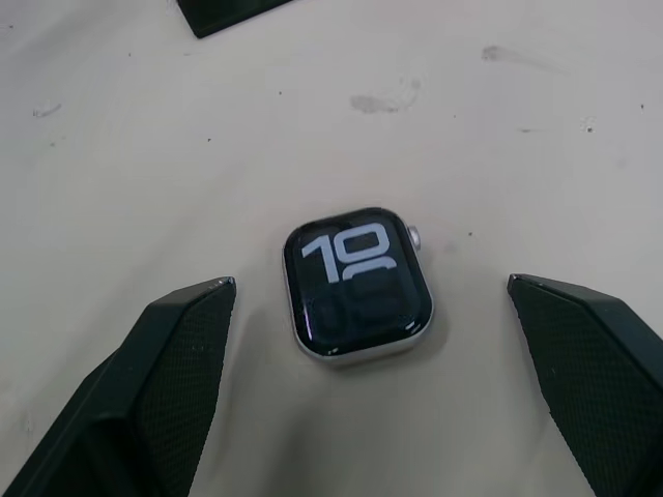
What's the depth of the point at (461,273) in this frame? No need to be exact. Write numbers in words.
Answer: one hundred twelve millimetres
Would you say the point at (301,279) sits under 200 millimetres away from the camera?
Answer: yes
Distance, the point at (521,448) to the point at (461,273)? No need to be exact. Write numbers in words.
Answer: forty-four millimetres
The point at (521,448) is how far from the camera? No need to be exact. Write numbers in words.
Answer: eighty-seven millimetres
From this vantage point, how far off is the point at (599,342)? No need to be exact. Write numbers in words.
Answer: sixty-seven millimetres
